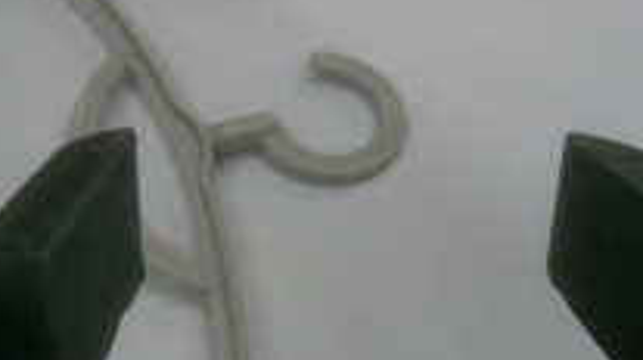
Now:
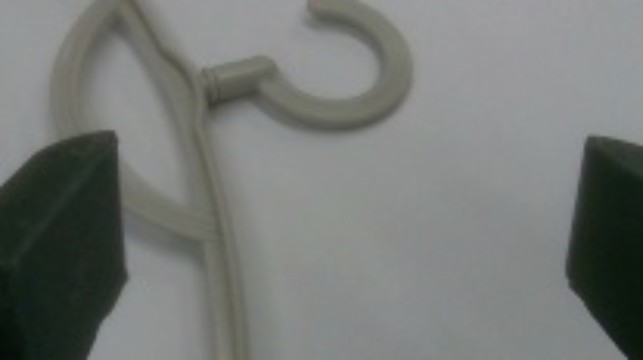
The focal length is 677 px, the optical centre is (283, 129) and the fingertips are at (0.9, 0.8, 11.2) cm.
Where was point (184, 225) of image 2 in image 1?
[192, 274]
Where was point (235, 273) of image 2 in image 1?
[238, 320]
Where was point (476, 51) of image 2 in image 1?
[468, 107]
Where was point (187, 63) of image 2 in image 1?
[195, 118]
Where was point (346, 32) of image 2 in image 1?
[345, 89]
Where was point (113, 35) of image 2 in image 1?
[126, 90]
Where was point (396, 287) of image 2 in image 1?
[390, 333]
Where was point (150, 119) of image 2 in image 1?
[160, 171]
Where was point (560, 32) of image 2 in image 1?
[548, 87]
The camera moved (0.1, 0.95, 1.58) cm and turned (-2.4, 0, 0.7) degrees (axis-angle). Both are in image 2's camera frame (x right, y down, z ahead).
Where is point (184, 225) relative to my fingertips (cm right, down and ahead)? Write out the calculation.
Match in image 1: (192, 274)
Lens distortion: small
Corrected for the turn = (192, 274) rotated by (2.4, 0, -0.7) degrees = (194, 246)
Shift in y = 246 − 225 = 21 px
Pixels from centre = 246 − 129 = 117 px
Depth = (focal length × move down − pixels from centre × move ahead) / shift = (677 × 0.95 − 117 × 1.58) / 21 = (643.15 − 184.86) / 21 = 458.29 / 21 = 21.8 cm
Right of the camera = (x − centre x) × depth / focal length = (184 − 283) × 21.8 / 677 = -3.2 cm
Down from the camera = (y − centre y) × depth / focal length = (225 − 129) × 21.8 / 677 = 3.1 cm
Offset = (right, down, depth) − fingertips = (-3.2, 3.1, 21.8) − (0.9, 0.8, 11.2) = (-4.1, 2.3, 10.6) cm
Between the fingers? no
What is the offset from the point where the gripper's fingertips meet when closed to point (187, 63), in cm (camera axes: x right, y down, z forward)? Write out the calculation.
Match in image 1: (195, 118)
Lens distortion: small
Corrected for the turn = (195, 118) rotated by (2.4, 0, -0.7) degrees = (195, 91)
Shift in y = 91 − 63 = 28 px
Pixels from centre = 91 − 129 = -38 px
Depth = (focal length × move down − pixels from centre × move ahead) / shift = (677 × 0.95 − (-38) × 1.58) / 28 = (643.15 − (-60.04)) / 28 = 703.19 / 28 = 25.1 cm
Right of the camera = (x − centre x) × depth / focal length = (187 − 283) × 25.1 / 677 = -3.6 cm
Down from the camera = (y − centre y) × depth / focal length = (63 − 129) × 25.1 / 677 = -2.4 cm
Offset = (right, down, depth) − fingertips = (-3.6, -2.4, 25.1) − (0.9, 0.8, 11.2) = (-4.5, -3.2, 13.9) cm
Between the fingers? no
